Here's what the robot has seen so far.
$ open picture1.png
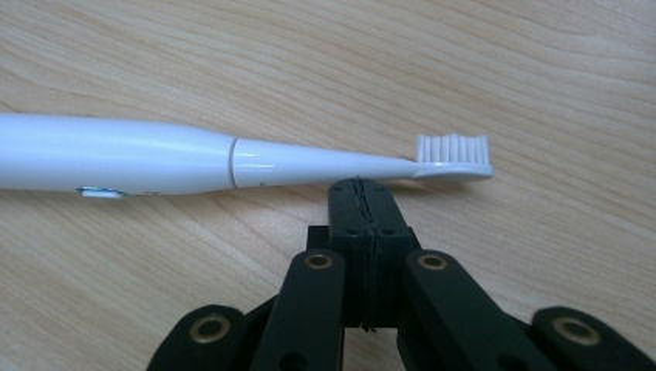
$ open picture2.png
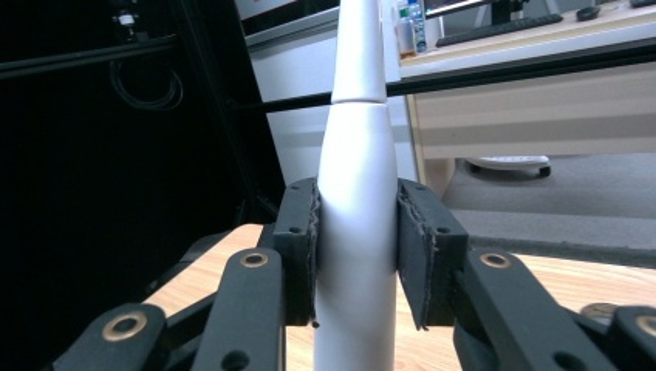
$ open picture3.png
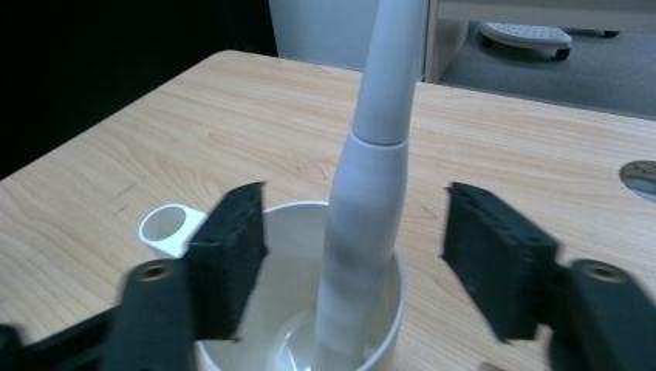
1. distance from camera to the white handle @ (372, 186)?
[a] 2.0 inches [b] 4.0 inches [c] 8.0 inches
b
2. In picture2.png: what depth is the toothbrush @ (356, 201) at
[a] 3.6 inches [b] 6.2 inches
a
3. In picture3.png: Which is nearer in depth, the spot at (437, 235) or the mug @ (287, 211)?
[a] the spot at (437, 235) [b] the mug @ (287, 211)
b
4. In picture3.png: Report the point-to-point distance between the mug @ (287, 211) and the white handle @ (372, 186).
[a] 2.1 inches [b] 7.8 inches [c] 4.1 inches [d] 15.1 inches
a
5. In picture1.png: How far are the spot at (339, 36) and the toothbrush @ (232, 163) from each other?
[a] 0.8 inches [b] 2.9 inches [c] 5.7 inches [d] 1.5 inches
b
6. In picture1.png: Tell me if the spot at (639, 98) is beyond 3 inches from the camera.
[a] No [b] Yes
b
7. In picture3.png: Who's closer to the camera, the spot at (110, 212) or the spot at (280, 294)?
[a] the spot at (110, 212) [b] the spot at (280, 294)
b
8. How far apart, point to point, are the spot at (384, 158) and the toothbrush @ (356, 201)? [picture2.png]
0.6 inches
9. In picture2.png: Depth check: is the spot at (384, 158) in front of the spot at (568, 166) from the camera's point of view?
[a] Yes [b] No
a
